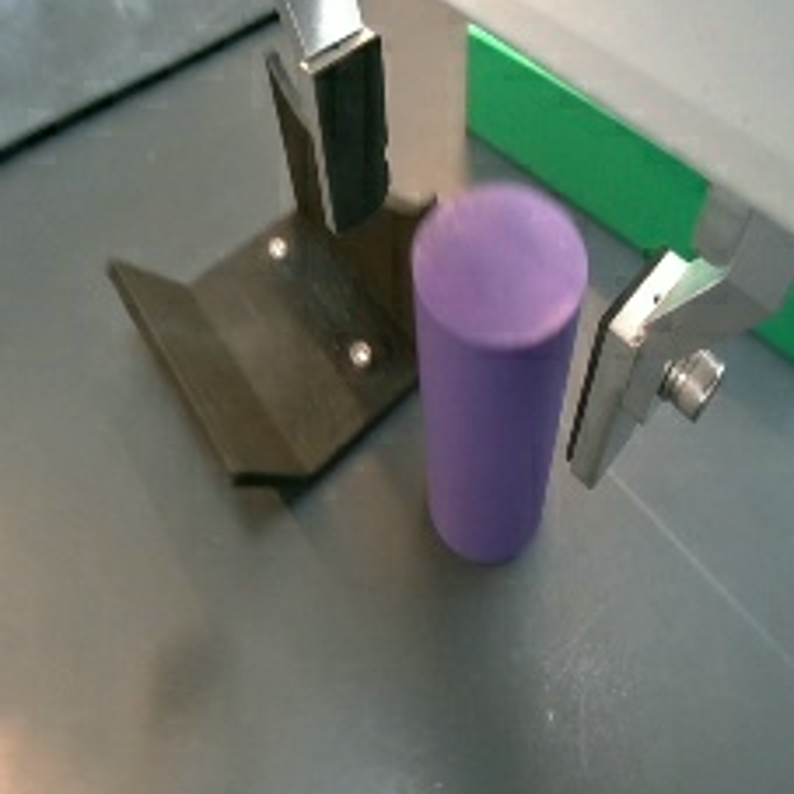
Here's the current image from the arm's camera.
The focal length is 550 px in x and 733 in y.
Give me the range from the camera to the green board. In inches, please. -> 11.8 inches
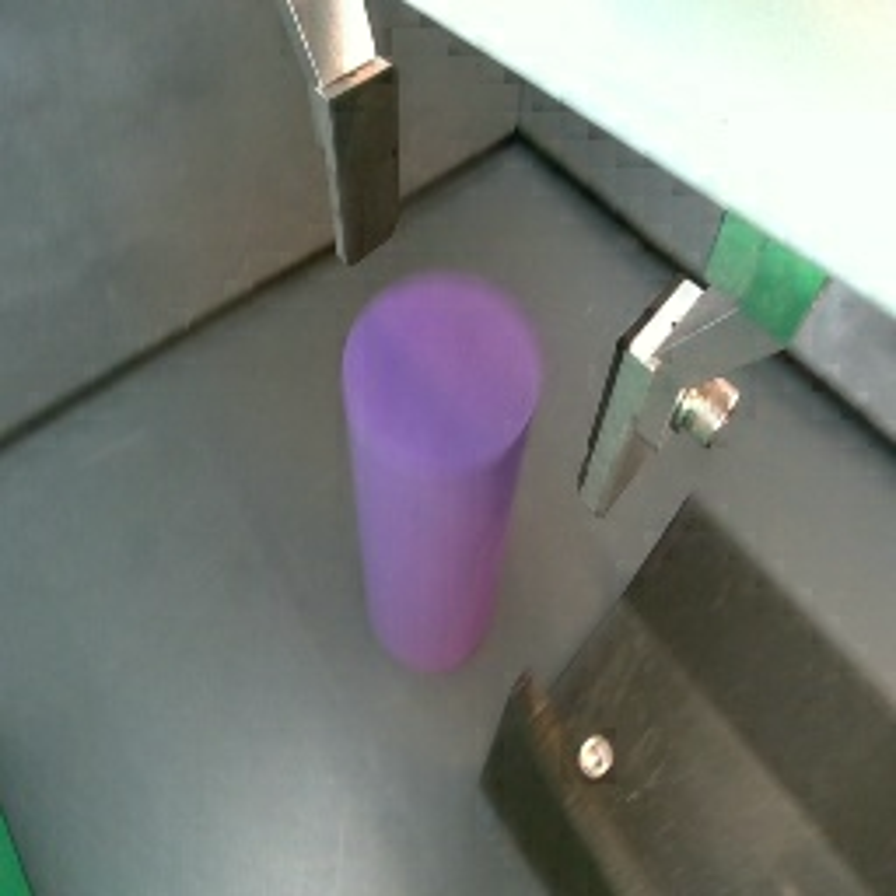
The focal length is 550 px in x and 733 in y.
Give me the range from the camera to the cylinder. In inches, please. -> 5.4 inches
